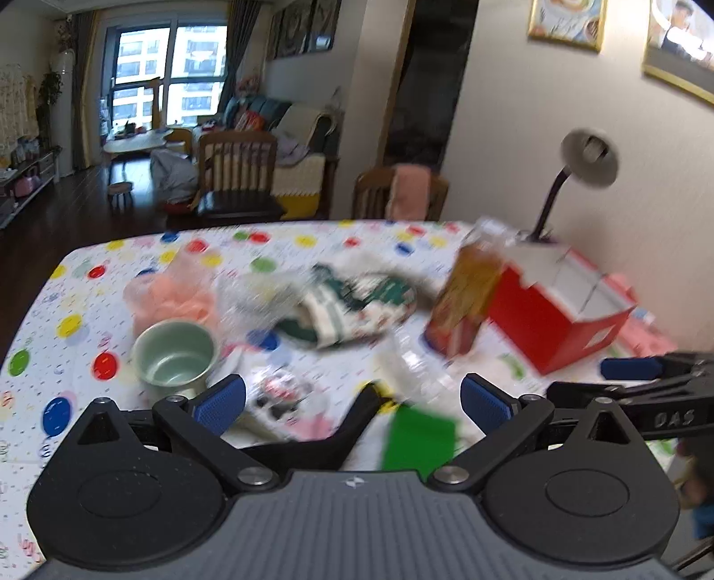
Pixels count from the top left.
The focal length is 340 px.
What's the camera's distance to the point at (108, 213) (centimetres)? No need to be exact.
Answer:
215 centimetres
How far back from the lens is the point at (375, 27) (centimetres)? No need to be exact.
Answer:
158 centimetres
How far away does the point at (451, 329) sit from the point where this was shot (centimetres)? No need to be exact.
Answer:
40 centimetres
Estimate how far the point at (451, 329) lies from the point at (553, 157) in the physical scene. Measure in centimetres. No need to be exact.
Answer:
81 centimetres
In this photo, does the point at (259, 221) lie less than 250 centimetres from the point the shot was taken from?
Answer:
Yes
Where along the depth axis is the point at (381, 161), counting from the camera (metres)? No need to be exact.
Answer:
2.20 metres
